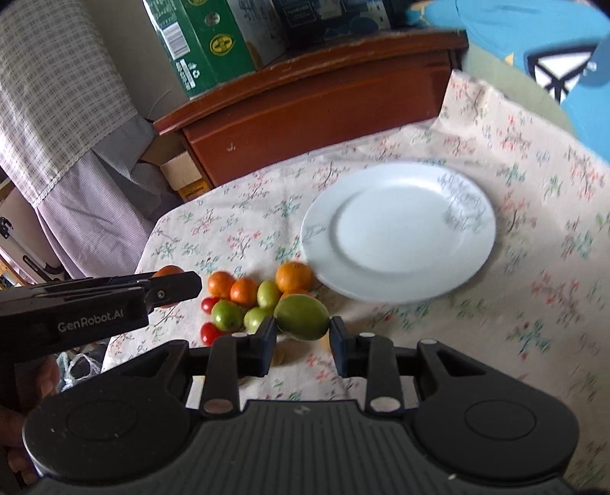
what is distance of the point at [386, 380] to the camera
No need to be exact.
3 inches
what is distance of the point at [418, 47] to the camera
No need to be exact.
11 inches
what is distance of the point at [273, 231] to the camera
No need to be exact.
14 inches
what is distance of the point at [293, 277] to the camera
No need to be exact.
10 inches
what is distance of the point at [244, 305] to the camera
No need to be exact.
11 inches
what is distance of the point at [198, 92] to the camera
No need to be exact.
13 inches
